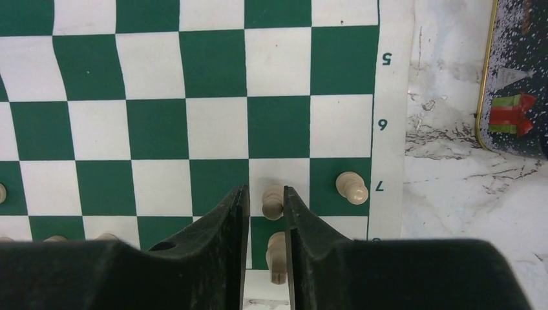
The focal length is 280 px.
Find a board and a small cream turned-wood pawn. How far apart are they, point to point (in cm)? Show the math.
Board: pixel (176, 99), depth ≈ 16.6 cm
Small cream turned-wood pawn: pixel (353, 190), depth ≈ 15.3 cm
Gap in the image plane ≈ 11.4 cm
Depth gap = 16.6 - 15.3 = 1.3 cm
Distance = √(gap in the image plane² + depth gap²) = √(11.4² + 1.3²) = 11.5 cm
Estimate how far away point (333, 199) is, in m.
0.173
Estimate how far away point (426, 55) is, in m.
0.158
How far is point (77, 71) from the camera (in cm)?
16.6
